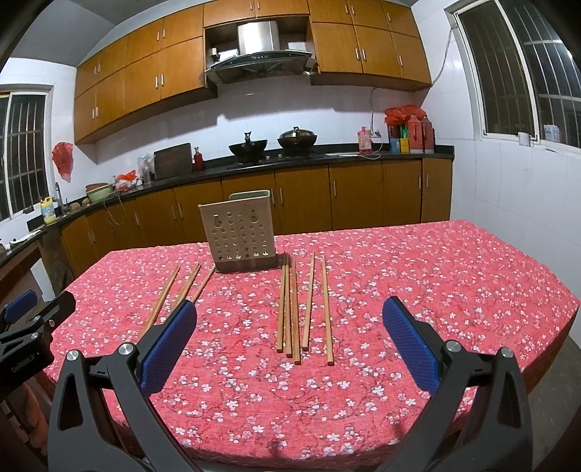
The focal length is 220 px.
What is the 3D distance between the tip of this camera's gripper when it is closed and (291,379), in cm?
14.0

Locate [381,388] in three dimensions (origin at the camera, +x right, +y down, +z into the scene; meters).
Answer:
(0.094, 0.158, 0.178)

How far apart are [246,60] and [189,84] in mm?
494

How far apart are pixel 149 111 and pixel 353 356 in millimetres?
2317

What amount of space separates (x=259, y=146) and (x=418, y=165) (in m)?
1.27

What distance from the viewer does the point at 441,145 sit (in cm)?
161.7

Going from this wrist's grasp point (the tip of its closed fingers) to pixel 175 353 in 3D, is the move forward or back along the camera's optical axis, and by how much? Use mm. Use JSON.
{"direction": "back", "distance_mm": 48}

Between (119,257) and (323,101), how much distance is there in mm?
2037

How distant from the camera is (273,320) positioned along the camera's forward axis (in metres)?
0.30

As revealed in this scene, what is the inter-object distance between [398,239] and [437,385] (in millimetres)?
505

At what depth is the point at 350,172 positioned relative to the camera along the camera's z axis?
1522 mm

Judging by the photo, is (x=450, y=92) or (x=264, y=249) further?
(x=450, y=92)

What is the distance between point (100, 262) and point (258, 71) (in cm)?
182.6

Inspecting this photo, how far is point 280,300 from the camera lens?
33.3 cm

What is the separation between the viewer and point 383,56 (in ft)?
4.45

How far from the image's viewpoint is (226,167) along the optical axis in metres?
1.73

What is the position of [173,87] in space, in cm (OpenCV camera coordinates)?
(-96.5, -122.5, 136.0)

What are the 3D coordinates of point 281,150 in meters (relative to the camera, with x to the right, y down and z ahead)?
(-0.081, -0.787, 1.967)

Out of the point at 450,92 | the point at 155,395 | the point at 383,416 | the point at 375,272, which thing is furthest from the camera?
the point at 450,92

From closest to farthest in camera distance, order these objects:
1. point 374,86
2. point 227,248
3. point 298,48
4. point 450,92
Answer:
point 227,248 → point 450,92 → point 298,48 → point 374,86

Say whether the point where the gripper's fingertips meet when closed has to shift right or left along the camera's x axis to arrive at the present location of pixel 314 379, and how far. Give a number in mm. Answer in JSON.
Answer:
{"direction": "right", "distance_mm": 25}

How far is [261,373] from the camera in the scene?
0.706 feet

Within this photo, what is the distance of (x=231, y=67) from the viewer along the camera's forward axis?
1.33 meters

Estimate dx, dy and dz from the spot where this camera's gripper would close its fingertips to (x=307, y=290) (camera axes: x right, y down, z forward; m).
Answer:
(0.027, 0.053, 0.231)

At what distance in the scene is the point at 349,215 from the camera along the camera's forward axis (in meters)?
1.64

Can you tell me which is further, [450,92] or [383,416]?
[450,92]

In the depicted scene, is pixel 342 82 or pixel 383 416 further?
pixel 342 82
